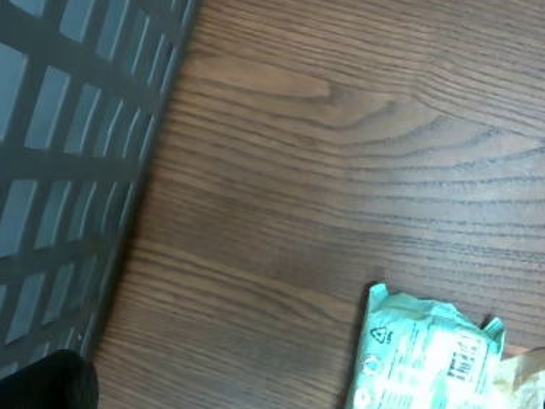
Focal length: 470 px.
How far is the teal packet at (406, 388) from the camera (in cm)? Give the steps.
Real size ≈ 7.0 cm
Edge pixels: (355, 377), (483, 406)
Size in the image = √((483 − 355)² + (406 − 377)²) = 131 px
Depth = focal length × real size / size in the image = 470 × 7.0 / 131 = 25.1 cm
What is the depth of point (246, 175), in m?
0.29
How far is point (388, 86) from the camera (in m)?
0.28
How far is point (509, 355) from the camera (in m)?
0.28
